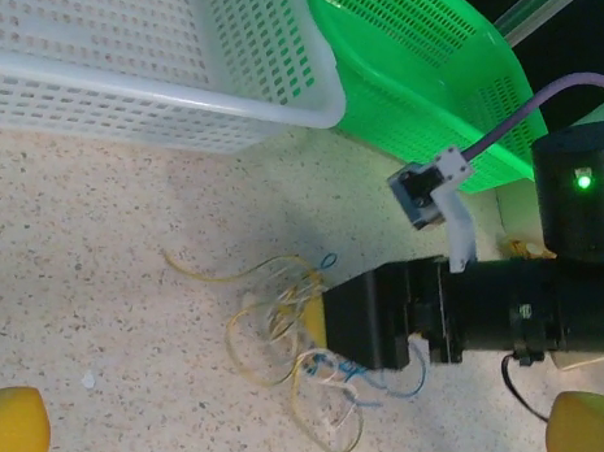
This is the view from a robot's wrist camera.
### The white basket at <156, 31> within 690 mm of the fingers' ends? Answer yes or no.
Yes

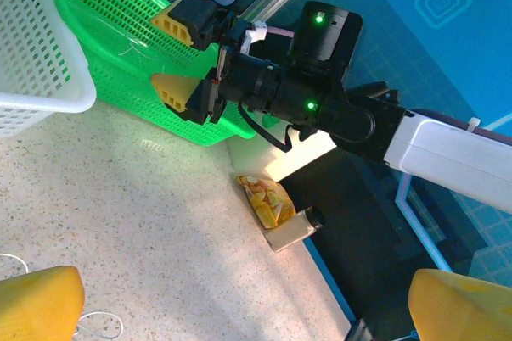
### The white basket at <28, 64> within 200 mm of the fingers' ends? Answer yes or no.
No

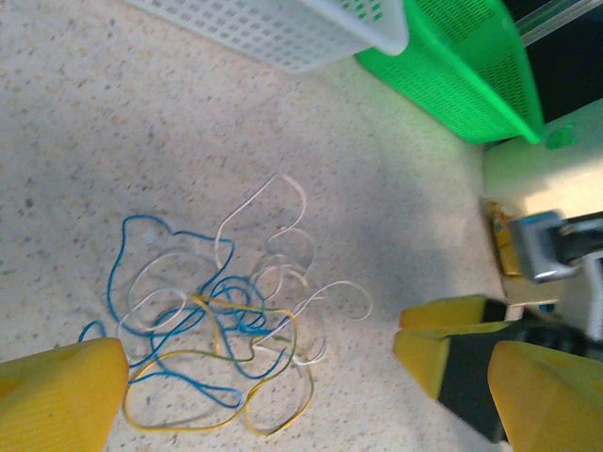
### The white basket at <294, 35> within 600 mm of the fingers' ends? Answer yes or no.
Yes

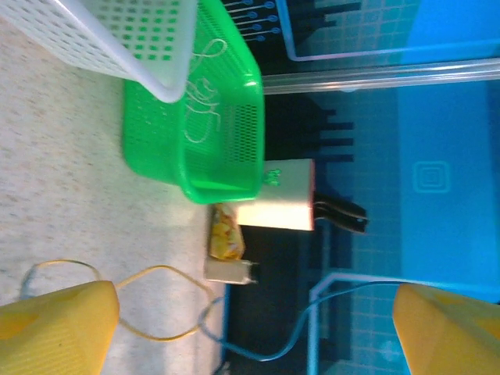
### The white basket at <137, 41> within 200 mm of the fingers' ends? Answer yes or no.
No

